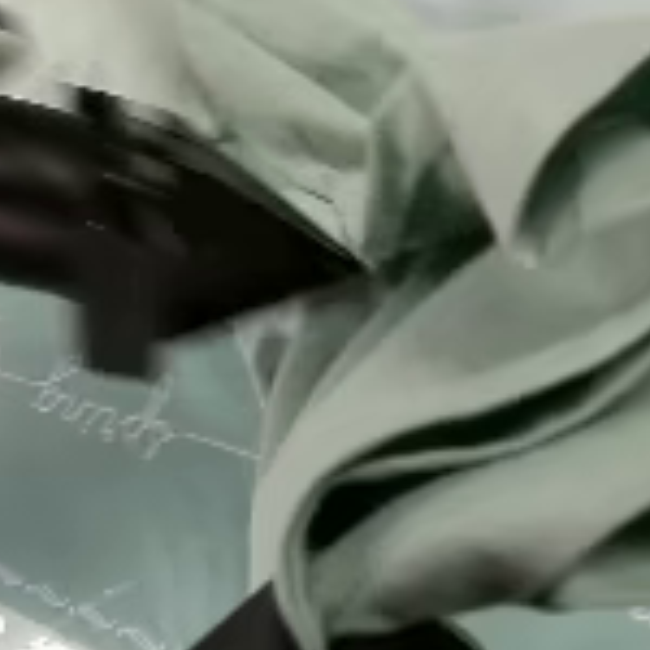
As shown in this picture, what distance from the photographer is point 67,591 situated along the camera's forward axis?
0.538 meters

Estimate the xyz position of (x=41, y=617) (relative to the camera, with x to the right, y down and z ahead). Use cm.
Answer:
(-15.9, 16.4, 54.7)

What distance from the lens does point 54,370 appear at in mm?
548

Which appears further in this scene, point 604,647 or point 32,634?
point 32,634

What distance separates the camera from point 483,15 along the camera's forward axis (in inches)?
16.94

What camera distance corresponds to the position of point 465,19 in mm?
434

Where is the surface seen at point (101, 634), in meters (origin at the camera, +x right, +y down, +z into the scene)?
(-0.120, 0.167, 0.524)

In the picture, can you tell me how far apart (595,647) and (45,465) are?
31.1cm

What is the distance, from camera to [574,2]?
41.0cm

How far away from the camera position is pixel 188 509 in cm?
49.7

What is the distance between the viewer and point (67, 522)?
0.539 m

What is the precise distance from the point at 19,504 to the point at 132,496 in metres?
0.085

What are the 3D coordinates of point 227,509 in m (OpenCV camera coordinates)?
(-0.048, 0.091, 0.485)

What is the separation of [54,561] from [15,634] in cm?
5.5

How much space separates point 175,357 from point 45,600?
0.164m

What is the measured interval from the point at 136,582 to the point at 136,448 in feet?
0.232

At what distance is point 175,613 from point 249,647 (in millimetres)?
373

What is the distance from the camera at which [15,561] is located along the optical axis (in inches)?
22.01

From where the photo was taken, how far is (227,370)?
1.604 feet
